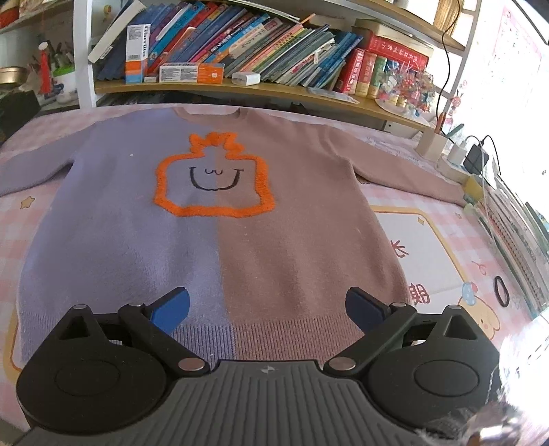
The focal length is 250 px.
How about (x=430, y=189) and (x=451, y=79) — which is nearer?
(x=430, y=189)

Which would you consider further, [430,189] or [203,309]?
[430,189]

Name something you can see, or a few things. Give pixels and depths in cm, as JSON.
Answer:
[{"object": "two-tone sweater", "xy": [220, 220], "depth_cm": 24.9}]

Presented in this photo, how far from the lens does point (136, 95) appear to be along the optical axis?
1.781 feet

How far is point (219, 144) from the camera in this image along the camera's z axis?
354 mm

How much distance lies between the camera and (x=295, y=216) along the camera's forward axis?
10.63 inches

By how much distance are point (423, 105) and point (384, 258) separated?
58.5 cm

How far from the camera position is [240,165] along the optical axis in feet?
1.062

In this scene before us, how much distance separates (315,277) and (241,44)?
0.542m

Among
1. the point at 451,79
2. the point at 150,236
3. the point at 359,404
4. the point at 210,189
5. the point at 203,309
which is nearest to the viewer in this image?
the point at 359,404

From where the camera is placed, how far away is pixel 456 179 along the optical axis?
46.1 cm

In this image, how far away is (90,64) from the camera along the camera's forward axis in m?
0.373

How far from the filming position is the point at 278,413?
0.135 feet

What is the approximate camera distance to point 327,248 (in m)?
0.246

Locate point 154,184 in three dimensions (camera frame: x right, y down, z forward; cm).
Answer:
(-12.7, -5.1, 27.2)

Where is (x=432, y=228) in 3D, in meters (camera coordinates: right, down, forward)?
(0.242, -0.001, 0.317)

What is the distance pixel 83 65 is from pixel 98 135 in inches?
9.98

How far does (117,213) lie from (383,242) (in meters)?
0.283
